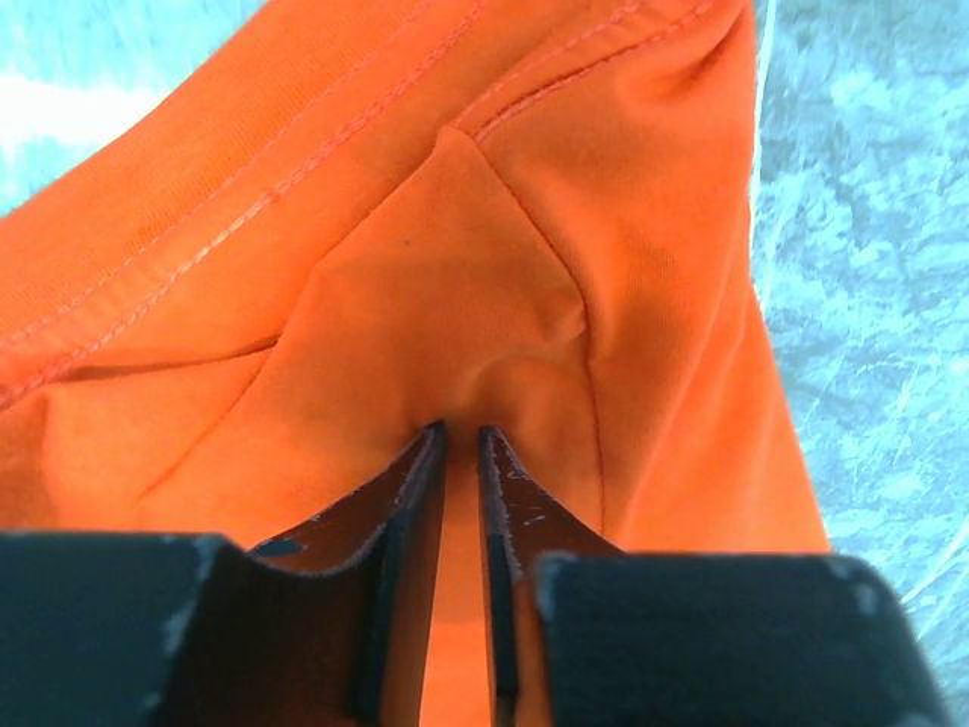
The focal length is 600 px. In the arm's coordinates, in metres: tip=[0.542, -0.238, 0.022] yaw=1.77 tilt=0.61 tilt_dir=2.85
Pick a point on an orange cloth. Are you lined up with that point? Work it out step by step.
Orange cloth: pixel (405, 212)
Spot straight below the gripper: (458, 437)
Gap right in the picture ≈ -0.012 m
Gap up in the picture ≈ 0.056 m
Picture right, in the arm's axes = (cos(yaw), sin(yaw)) = (cos(1.77), sin(1.77)) = (-0.198, 0.980)
Picture up, in the arm's axes = (-sin(yaw), cos(yaw)) = (-0.980, -0.198)
Move = gap right × picture right + gap up × picture up = -0.012 × (-0.198, 0.980) + 0.056 × (-0.980, -0.198) = (-0.053, -0.023) m
New position = tip + move = (0.542, -0.238) + (-0.053, -0.023) = (0.489, -0.261) m
Length of the move = √((-0.053)² + (-0.023)²) = 0.058 m
Lined up (within 0.02 m)? 0.058 ≥ 0.02, so no
